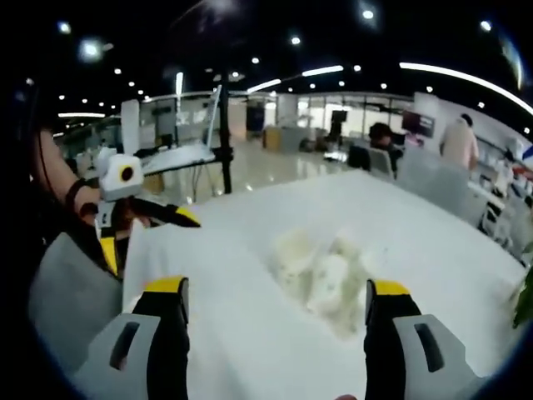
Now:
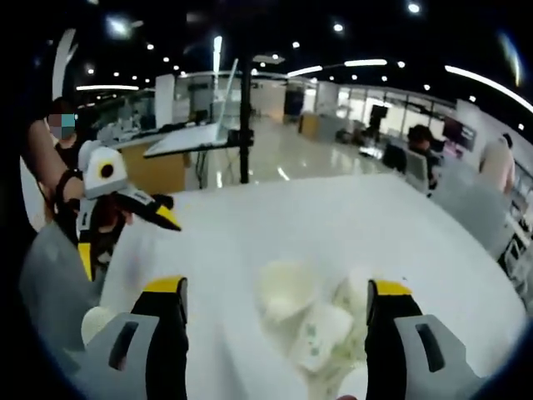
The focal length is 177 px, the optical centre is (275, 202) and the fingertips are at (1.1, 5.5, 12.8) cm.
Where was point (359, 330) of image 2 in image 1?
[356, 269]
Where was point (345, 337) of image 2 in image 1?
[347, 276]
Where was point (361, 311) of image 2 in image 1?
[353, 255]
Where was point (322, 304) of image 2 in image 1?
[323, 256]
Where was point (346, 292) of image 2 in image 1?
[339, 245]
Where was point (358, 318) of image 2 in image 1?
[352, 262]
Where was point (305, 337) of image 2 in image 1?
[317, 280]
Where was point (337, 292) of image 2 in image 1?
[332, 249]
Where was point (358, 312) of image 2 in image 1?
[351, 257]
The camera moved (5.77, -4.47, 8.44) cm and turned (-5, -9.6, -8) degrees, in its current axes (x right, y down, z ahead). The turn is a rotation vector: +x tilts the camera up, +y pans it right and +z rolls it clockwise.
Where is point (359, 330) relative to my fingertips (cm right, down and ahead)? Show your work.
Same point in image 1: (356, 269)
Lens distortion: too large to triangulate
Depth by eye ≈ 14.7 cm
Right of the camera ≈ 9.7 cm
Down from the camera ≈ 14.7 cm
From the fingertips = (right, down, depth) − fingertips = (9.7, 14.7, 14.7) − (1.1, 5.5, 12.8) = (8.6, 9.2, 1.9) cm
Between the fingers? no
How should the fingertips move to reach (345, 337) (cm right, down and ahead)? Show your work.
Same point in image 1: (347, 276)
Lens distortion: too large to triangulate
Depth by eye ≈ 15.2 cm
Right of the camera ≈ 8.3 cm
Down from the camera ≈ 15.9 cm
From the fingertips = (right, down, depth) − fingertips = (8.3, 15.9, 15.2) − (1.1, 5.5, 12.8) = (7.2, 10.4, 2.4) cm
Between the fingers? no
